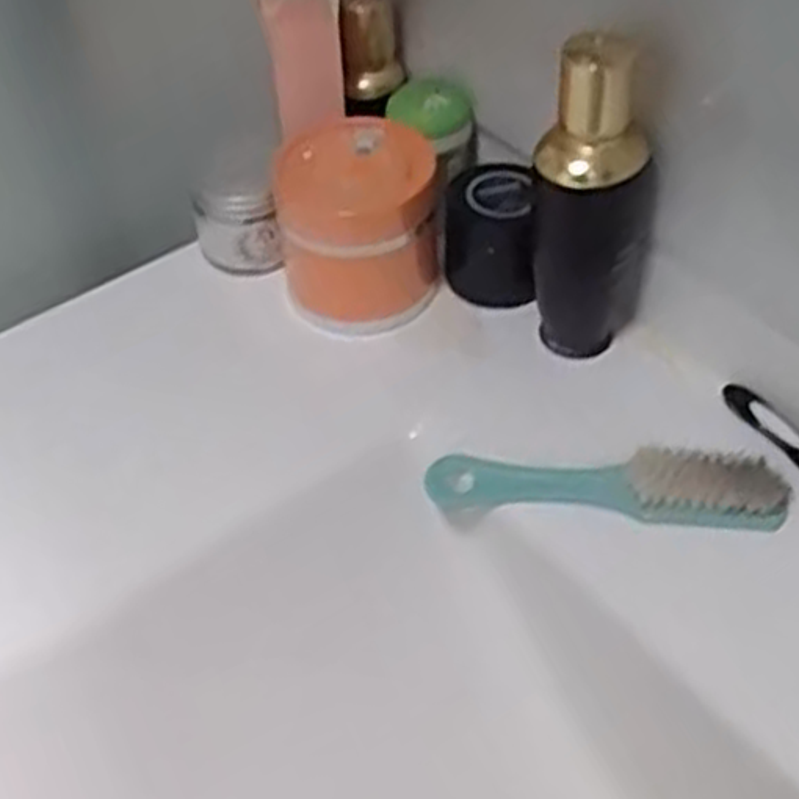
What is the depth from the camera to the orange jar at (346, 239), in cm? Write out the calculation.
Opposite edges: (356, 117), (356, 334)
Actual size across the line of sight ≈ 11.7 cm
Size in the image = 334 − 117 = 217 px
Focal length ≈ 1150 px
Distance = focal length × actual size / size in the image = 1150 × 11.7 / 217 = 62.0 cm
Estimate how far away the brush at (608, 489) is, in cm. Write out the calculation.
Opposite edges: (424, 477), (792, 494)
Actual size across the line of sight ≈ 16.8 cm
Size in the image = √((792 − 424)² + (494 − 477)²) = 368 px
Distance = focal length × actual size / size in the image = 1150 × 16.8 / 368 = 52.5 cm
